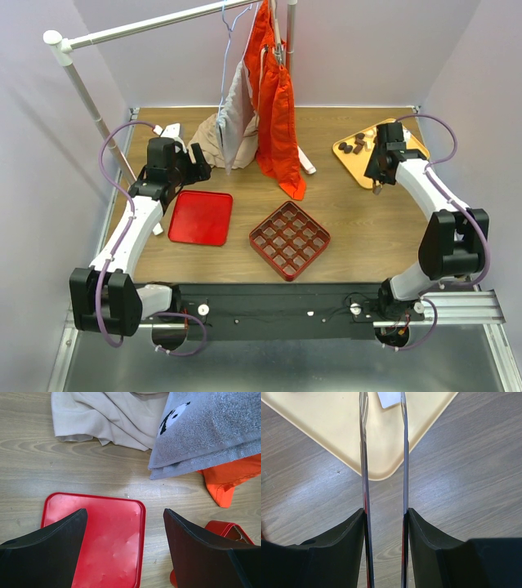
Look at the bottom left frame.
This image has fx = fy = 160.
1. Does the TCP fall short of the flat red lid at pixel (x=110, y=539) after 2cm along its heading?
yes
2. How far sideways must you move the gripper to be aligned with the flat red lid at pixel (x=110, y=539)? I need it in centimetres. Answer in a sentence.
I need to move sideways to line up with the flat red lid at pixel (x=110, y=539), and the move is 3.4cm left.
